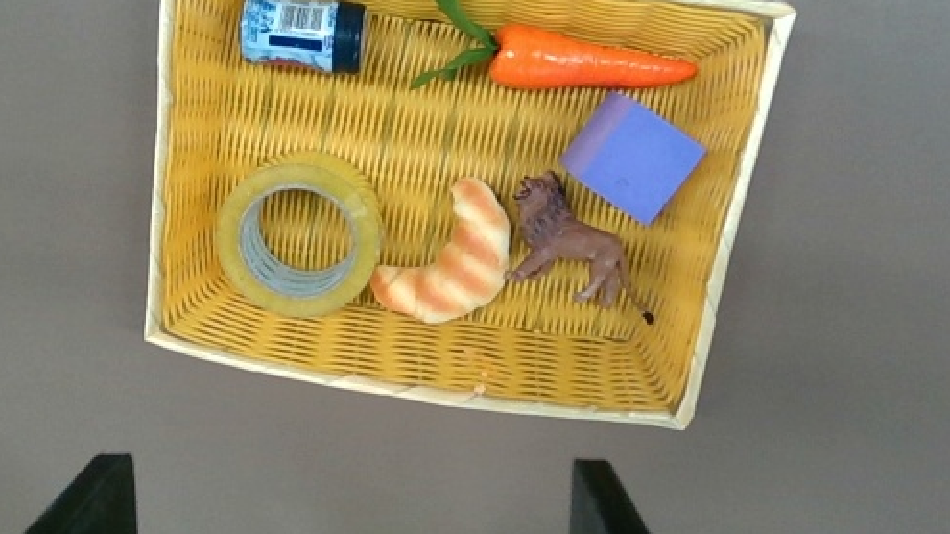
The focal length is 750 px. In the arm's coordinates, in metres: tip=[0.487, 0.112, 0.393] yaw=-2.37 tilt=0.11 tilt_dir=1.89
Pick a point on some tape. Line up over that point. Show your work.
Tape: pixel (292, 291)
Going straight down, the gripper lands at: (415, 174)
Error right in the image ≈ -0.087 m
Error up in the image ≈ -0.077 m
Image right, in the arm's axes = (cos(yaw), sin(yaw)) = (cos(-2.37), sin(-2.37)) = (-0.717, -0.697)
Image up, in the arm's axes = (-sin(yaw), cos(yaw)) = (0.697, -0.717)
Move = error right × image right + error up × image up = -0.087 × (-0.717, -0.697) + (-0.077) × (0.697, -0.717) = (0.009, 0.116) m
Target = tip + move = (0.487, 0.112) + (0.009, 0.116) = (0.496, 0.228) m
Distance to move = √(0.009² + 0.116²) = 0.116 m
Lined up already (within 0.02 m)? 0.116 ≥ 0.02, so no
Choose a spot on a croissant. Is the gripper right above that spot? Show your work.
Croissant: pixel (440, 291)
Going straight down, the gripper lands at: (415, 174)
Error right in the image ≈ 0.018 m
Error up in the image ≈ -0.078 m
Image right, in the arm's axes = (cos(yaw), sin(yaw)) = (cos(-2.37), sin(-2.37)) = (-0.717, -0.697)
Image up, in the arm's axes = (-sin(yaw), cos(yaw)) = (0.697, -0.717)
Move = error right × image right + error up × image up = 0.018 × (-0.717, -0.697) + (-0.078) × (0.697, -0.717) = (-0.067, 0.043) m
Target = tip + move = (0.487, 0.112) + (-0.067, 0.043) = (0.420, 0.155) m
Distance to move = √((-0.067)² + 0.043²) = 0.080 m
Lined up (within 0.02 m)? 0.080 ≥ 0.02, so no
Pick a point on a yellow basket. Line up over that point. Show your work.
Yellow basket: pixel (540, 352)
Going straight down, the gripper lands at: (415, 174)
Error right in the image ≈ 0.092 m
Error up in the image ≈ -0.131 m
Image right, in the arm's axes = (cos(yaw), sin(yaw)) = (cos(-2.37), sin(-2.37)) = (-0.717, -0.697)
Image up, in the arm's axes = (-sin(yaw), cos(yaw)) = (0.697, -0.717)
Move = error right × image right + error up × image up = 0.092 × (-0.717, -0.697) + (-0.131) × (0.697, -0.717) = (-0.157, 0.030) m
Target = tip + move = (0.487, 0.112) + (-0.157, 0.030) = (0.330, 0.142) m
Distance to move = √((-0.157)² + 0.030²) = 0.160 m
Lined up already (within 0.02 m)? 0.160 ≥ 0.02, so no
